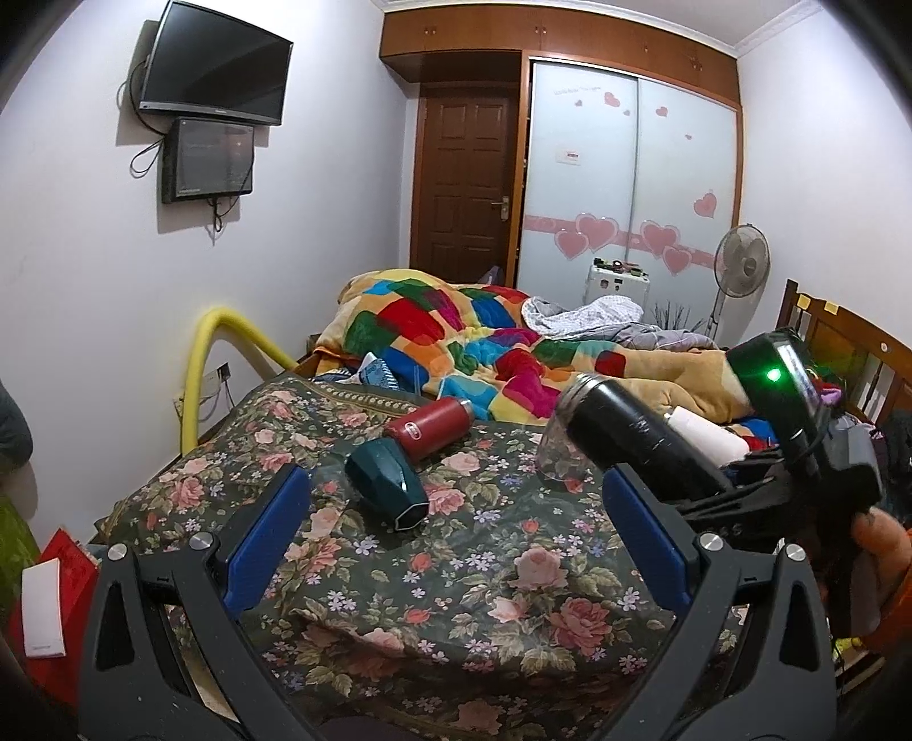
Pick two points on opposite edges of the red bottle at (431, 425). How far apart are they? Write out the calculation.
Real size: about 6.1 cm
Edges: (420, 406), (444, 446)
Apparent size = sqrt((444 - 420)^2 + (446 - 406)^2) = 47 px
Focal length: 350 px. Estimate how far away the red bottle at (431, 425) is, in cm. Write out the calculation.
Distance = focal length * real size / apparent size = 350 * 6.1 / 47 = 45.4 cm
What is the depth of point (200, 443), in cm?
111.0
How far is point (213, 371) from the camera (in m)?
1.164
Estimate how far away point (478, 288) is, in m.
1.306
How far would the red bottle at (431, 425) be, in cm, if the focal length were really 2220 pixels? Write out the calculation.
Distance = focal length * real size / apparent size = 2220 * 6.1 / 47 = 288.1 cm
